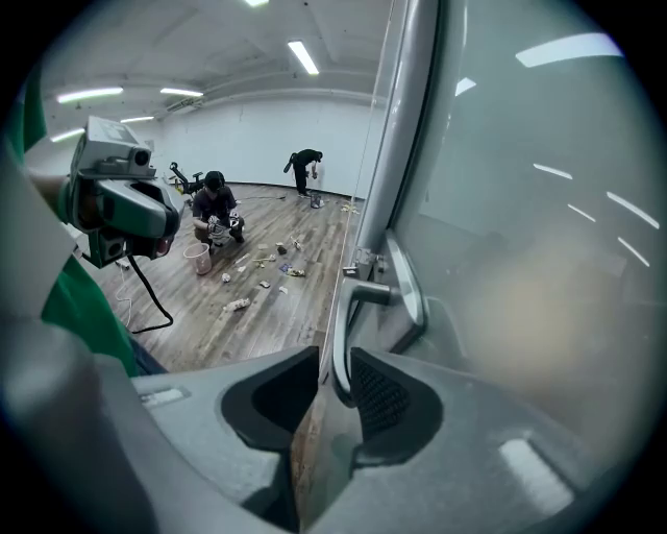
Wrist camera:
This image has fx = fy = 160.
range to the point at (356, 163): 3.72 m
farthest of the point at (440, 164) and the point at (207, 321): The point at (207, 321)
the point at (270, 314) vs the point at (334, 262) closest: The point at (270, 314)
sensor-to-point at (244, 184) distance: 4.21 m
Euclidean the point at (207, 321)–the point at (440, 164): 1.53 m
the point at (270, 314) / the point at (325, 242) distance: 1.35 m
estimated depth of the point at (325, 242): 2.26 m
